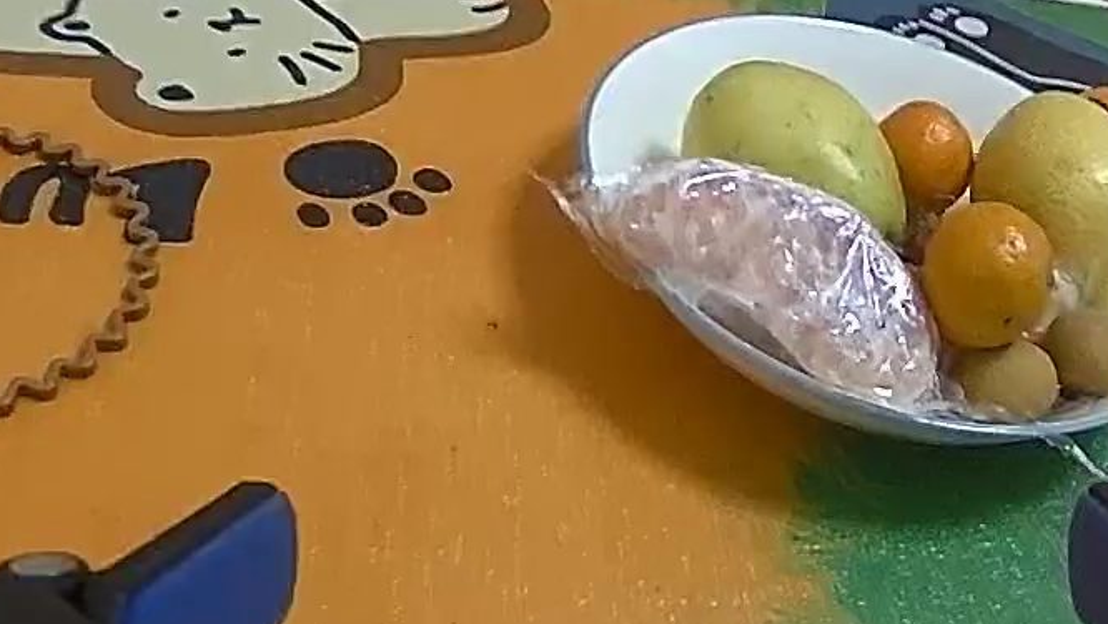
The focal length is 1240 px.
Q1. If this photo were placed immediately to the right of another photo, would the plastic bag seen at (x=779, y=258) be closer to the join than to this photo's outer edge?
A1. no

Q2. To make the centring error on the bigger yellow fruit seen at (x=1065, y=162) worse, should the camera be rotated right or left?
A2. left

